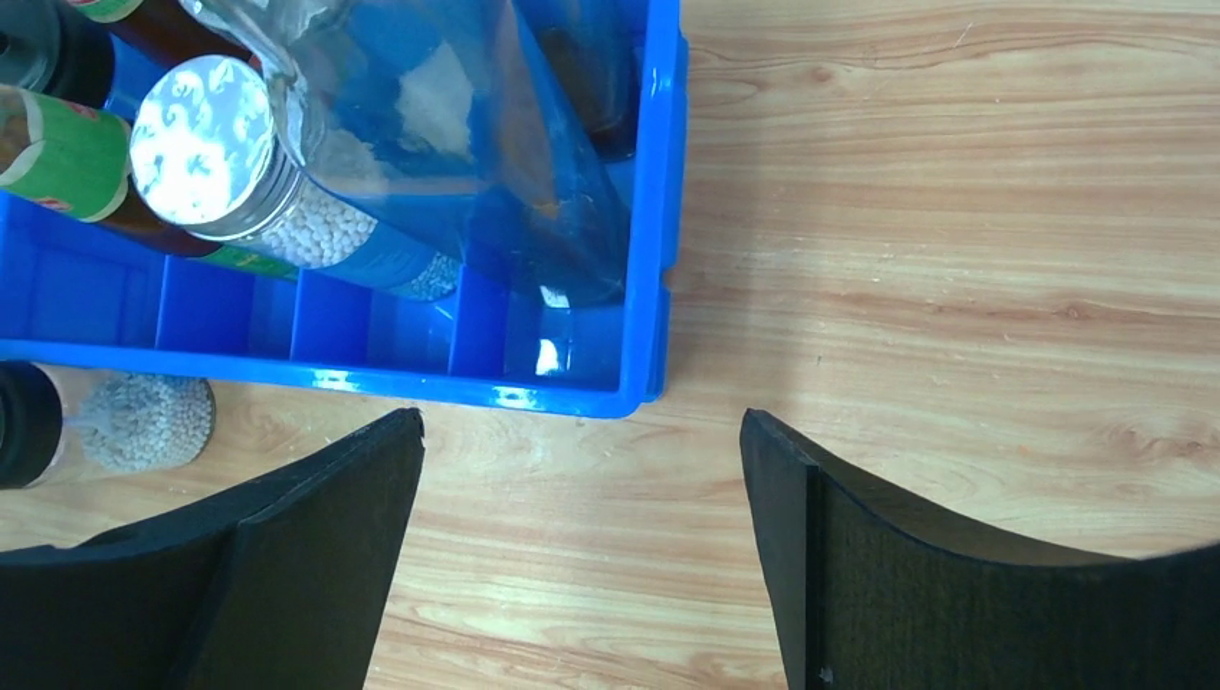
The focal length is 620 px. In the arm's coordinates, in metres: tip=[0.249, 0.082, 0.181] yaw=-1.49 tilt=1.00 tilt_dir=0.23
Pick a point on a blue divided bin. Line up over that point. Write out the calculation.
Blue divided bin: pixel (108, 305)
Spot straight below the gripper: (667, 417)
Offset right in the image ≈ -0.324 m
Offset up in the image ≈ 0.064 m
Image right, in the arm's axes = (cos(yaw), sin(yaw)) = (cos(-1.49), sin(-1.49)) = (0.081, -0.997)
Image up, in the arm's axes = (-sin(yaw), cos(yaw)) = (0.997, 0.081)
Move = offset right · image right + offset up · image up = -0.324 · (0.081, -0.997) + 0.064 · (0.997, 0.081) = (0.038, 0.328) m
Target = tip + move = (0.249, 0.082) + (0.038, 0.328) = (0.287, 0.410) m
Distance to move = √(0.038² + 0.328²) = 0.330 m
Lined up already (within 0.02 m)? 0.330 ≥ 0.02, so no
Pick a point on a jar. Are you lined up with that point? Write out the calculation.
Jar: pixel (95, 423)
Spot straight below the gripper: (667, 417)
Offset right in the image ≈ -0.280 m
Offset up in the image ≈ -0.003 m
Image right, in the arm's axes = (cos(yaw), sin(yaw)) = (cos(-1.49), sin(-1.49)) = (0.081, -0.997)
Image up, in the arm's axes = (-sin(yaw), cos(yaw)) = (0.997, 0.081)
Move = offset right · image right + offset up · image up = -0.280 · (0.081, -0.997) + (-0.003) · (0.997, 0.081) = (-0.026, 0.279) m
Target = tip + move = (0.249, 0.082) + (-0.026, 0.279) = (0.223, 0.361) m
Distance to move = √((-0.026)² + 0.279²) = 0.280 m
Lined up (within 0.02 m)? 0.280 ≥ 0.02, so no
